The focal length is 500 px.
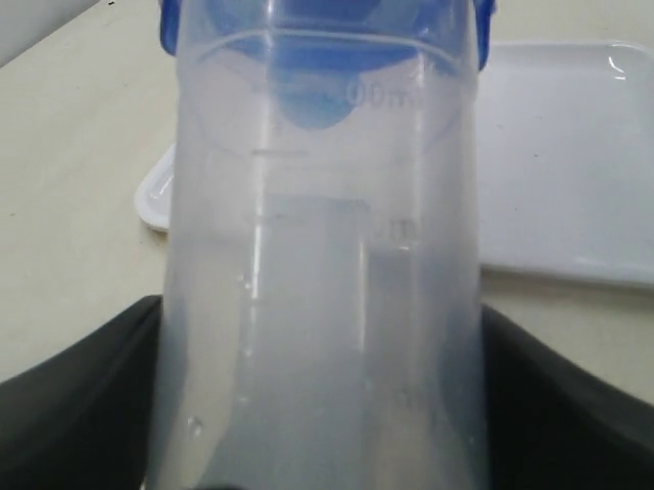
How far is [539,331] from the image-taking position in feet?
0.589

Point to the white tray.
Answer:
(572, 153)

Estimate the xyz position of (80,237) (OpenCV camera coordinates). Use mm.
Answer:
(-123, 8, 255)

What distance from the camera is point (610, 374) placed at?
0.165 m

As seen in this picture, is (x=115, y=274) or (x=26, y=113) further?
(x=26, y=113)

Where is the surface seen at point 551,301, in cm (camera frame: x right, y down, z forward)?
(8.4, 3.0, 18.8)

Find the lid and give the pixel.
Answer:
(327,31)

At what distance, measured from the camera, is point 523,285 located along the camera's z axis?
0.641 ft

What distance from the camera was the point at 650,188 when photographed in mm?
222

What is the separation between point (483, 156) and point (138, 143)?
205mm

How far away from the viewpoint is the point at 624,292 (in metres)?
0.187

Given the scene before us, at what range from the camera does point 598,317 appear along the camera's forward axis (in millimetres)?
181

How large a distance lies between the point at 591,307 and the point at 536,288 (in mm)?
19

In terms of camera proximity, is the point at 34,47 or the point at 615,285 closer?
the point at 615,285

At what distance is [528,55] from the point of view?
0.318m

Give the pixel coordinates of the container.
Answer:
(327, 307)

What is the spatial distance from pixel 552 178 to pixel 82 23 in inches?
18.11

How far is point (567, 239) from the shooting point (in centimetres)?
20.8
